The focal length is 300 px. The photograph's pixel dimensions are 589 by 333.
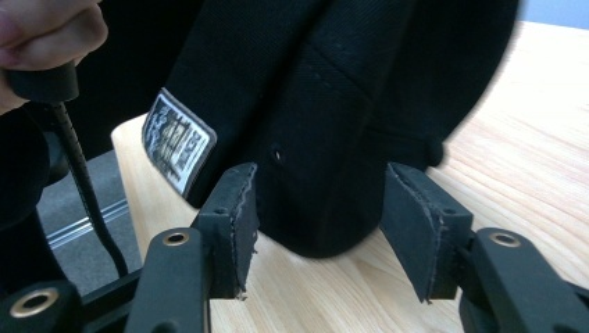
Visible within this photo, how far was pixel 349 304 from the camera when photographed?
0.180 meters

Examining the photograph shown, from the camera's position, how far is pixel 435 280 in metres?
0.076

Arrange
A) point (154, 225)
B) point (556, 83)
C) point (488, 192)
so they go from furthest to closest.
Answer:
1. point (556, 83)
2. point (154, 225)
3. point (488, 192)

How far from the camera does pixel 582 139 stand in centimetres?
25.2

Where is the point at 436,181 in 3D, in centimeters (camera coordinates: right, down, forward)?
(11.5, 1.2, 24.3)

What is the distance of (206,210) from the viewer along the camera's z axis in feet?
0.232

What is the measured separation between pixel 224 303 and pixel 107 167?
4.635ft

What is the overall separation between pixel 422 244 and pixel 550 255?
165mm

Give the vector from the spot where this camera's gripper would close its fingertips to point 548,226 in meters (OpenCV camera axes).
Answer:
(0.159, 0.034, 0.085)

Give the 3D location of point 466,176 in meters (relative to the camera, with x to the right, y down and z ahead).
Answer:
(0.138, 0.009, 0.242)

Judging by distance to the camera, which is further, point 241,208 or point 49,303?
point 241,208

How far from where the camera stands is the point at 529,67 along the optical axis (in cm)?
35.5

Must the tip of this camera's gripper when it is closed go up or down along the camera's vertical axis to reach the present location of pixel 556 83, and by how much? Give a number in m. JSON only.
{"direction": "up", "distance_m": 0.094}

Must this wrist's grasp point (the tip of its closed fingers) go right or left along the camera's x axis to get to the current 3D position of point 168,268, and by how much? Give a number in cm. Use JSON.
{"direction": "left", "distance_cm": 3.3}

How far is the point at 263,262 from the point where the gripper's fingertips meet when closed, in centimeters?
12.0

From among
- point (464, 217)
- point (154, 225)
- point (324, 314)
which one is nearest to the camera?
point (464, 217)

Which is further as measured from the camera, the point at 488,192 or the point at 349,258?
the point at 488,192

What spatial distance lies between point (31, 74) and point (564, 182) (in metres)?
0.333

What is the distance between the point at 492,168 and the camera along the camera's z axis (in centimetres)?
24.4

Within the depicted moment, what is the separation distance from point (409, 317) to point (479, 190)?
0.118m

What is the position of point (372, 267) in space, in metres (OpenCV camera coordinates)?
(0.051, 0.066, 0.196)

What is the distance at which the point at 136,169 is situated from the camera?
32.2 cm

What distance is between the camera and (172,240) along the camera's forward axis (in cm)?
6.7

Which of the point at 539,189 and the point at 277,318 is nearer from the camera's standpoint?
the point at 277,318

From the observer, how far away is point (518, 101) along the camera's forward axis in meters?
0.307

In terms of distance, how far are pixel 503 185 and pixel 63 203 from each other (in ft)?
4.989

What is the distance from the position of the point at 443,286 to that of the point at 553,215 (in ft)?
0.615
